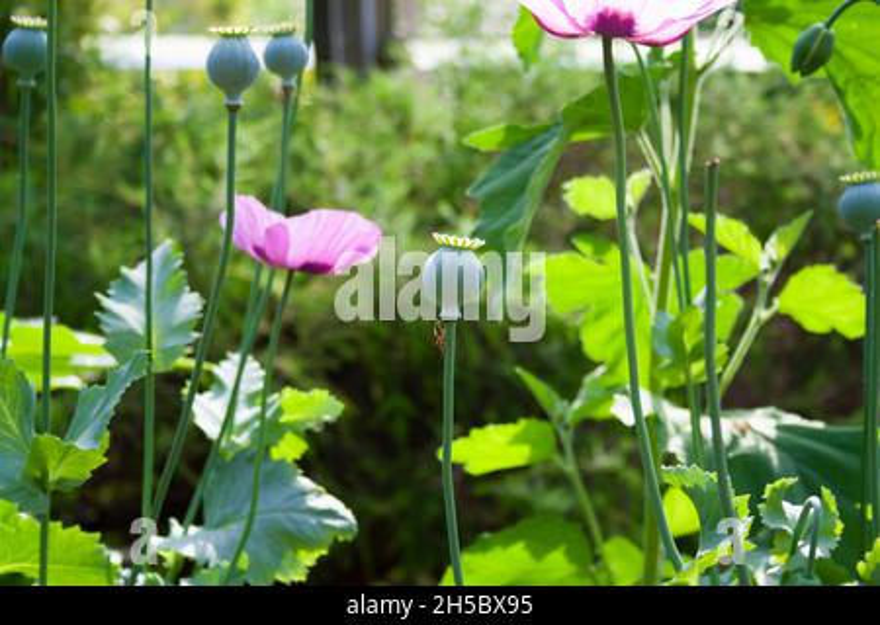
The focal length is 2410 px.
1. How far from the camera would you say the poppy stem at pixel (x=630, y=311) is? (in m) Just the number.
1.20
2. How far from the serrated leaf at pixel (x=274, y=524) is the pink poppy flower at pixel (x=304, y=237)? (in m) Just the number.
0.19
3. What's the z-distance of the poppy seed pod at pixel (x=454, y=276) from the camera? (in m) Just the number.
1.15
